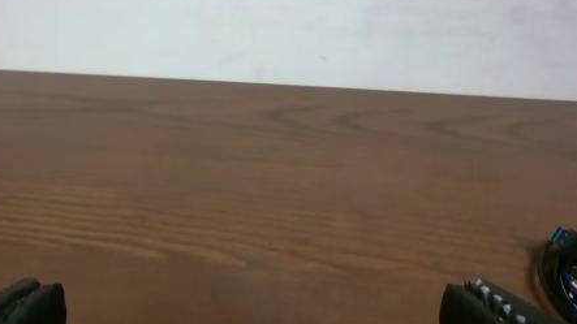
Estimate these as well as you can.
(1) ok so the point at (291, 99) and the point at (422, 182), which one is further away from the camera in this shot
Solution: point at (291, 99)
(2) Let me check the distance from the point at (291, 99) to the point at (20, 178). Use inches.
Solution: 13.2
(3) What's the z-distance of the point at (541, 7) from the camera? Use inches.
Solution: 21.7
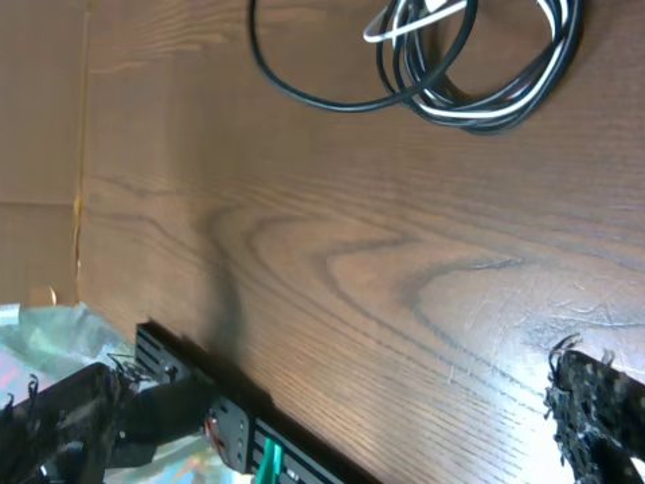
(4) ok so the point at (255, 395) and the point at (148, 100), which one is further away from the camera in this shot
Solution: point at (148, 100)
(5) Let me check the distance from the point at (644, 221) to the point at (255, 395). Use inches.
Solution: 15.2
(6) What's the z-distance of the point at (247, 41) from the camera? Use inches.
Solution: 18.4
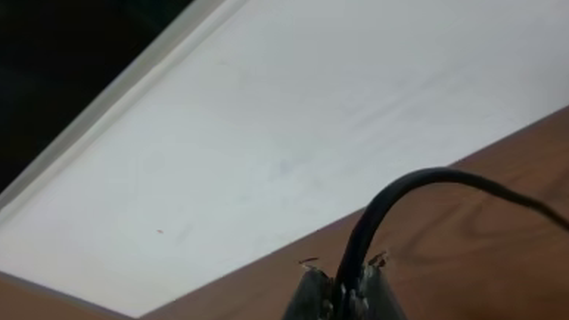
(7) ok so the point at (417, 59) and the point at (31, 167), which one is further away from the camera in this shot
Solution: point at (31, 167)
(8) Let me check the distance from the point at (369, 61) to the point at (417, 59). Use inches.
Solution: 2.1
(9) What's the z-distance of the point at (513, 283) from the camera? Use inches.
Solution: 19.3
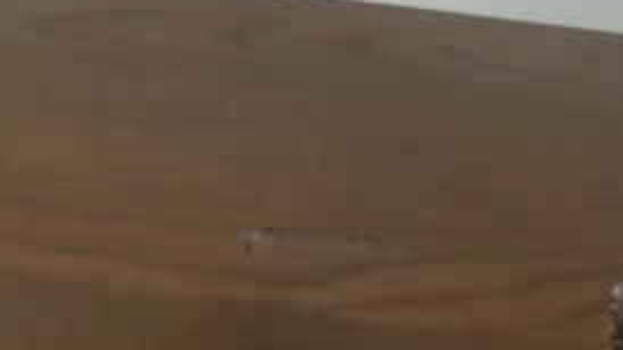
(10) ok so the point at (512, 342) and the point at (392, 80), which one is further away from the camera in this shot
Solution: point at (392, 80)
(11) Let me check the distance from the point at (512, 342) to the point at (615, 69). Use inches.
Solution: 12.8
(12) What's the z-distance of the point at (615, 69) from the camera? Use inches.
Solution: 23.1
